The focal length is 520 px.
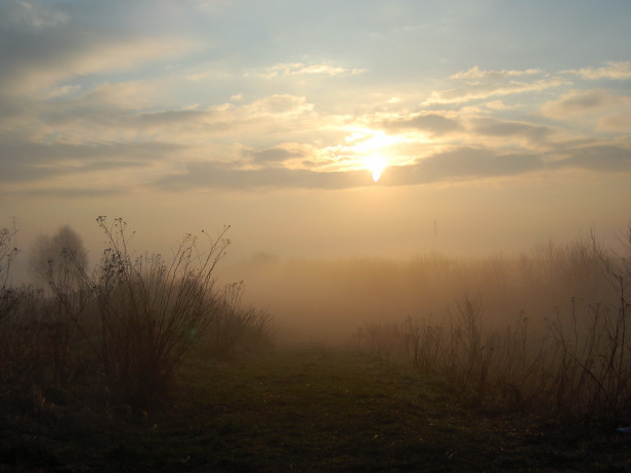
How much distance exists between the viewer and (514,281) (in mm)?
33113

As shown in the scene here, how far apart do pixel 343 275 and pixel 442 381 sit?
35383 millimetres

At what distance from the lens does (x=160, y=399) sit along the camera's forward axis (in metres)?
7.80

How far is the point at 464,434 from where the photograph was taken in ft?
20.6

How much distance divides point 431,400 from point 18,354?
21.8 feet

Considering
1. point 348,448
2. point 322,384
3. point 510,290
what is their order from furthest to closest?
point 510,290
point 322,384
point 348,448

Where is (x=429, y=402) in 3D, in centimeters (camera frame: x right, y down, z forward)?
(179, 262, 825)

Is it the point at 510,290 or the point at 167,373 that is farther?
the point at 510,290

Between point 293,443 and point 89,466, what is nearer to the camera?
point 89,466

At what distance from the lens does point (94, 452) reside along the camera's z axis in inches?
212

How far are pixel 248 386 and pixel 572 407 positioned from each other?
5251 millimetres

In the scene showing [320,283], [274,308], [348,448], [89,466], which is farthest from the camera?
[320,283]

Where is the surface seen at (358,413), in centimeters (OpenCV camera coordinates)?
(60, 253, 747)

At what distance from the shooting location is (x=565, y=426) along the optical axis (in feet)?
20.4

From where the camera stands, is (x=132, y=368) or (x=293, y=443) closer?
(x=293, y=443)

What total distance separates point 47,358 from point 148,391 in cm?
193

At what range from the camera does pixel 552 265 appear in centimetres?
3148

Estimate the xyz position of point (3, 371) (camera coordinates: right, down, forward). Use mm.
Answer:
(-4301, 1862, 6966)

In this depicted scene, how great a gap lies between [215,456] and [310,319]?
88.3 feet

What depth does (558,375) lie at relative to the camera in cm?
797

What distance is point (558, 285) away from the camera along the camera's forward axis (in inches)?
1197

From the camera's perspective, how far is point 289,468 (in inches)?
202

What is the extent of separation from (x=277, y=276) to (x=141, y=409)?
50870 mm
